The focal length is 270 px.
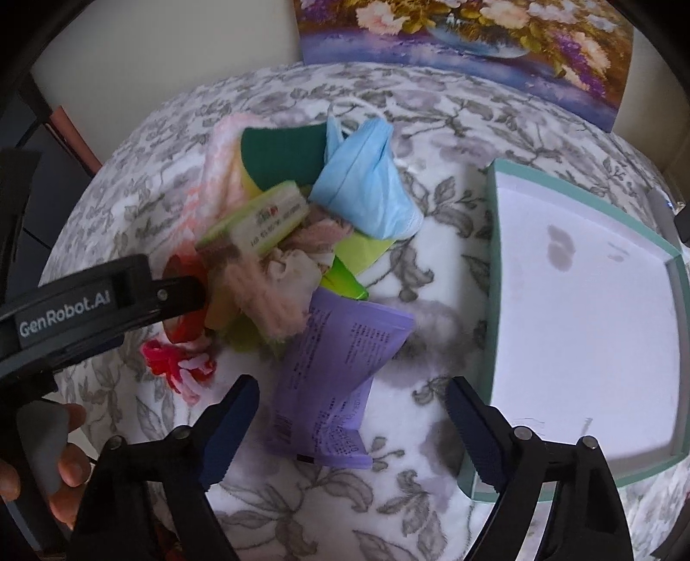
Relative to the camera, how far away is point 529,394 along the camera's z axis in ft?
0.435

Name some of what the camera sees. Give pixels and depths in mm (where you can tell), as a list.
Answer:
- beige cloth (276, 284): 107 mm
- blue face mask (367, 185): 137 mm
- purple packet (340, 370): 123 mm
- flower painting (466, 39)

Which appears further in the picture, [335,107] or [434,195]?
[335,107]

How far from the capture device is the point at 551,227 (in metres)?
0.168

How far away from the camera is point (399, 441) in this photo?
0.450 feet

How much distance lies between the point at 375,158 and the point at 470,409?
13.8cm

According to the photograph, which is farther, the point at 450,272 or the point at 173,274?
the point at 450,272

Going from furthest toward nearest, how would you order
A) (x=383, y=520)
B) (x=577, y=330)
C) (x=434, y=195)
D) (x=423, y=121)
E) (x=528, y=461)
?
(x=423, y=121)
(x=434, y=195)
(x=577, y=330)
(x=383, y=520)
(x=528, y=461)

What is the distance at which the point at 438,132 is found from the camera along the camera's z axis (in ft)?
0.731

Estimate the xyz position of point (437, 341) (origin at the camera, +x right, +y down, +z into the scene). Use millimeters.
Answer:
(54, 23, 155)

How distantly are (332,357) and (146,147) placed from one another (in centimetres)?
54.5

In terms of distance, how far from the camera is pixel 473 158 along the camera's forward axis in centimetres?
20.5

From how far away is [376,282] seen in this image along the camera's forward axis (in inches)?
6.84

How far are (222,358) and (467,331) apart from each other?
0.540 feet

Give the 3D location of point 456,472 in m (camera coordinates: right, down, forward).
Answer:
(0.064, 0.100, 0.125)

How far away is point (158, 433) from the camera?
152 mm

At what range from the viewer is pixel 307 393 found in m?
0.121

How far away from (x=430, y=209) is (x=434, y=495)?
0.654 ft
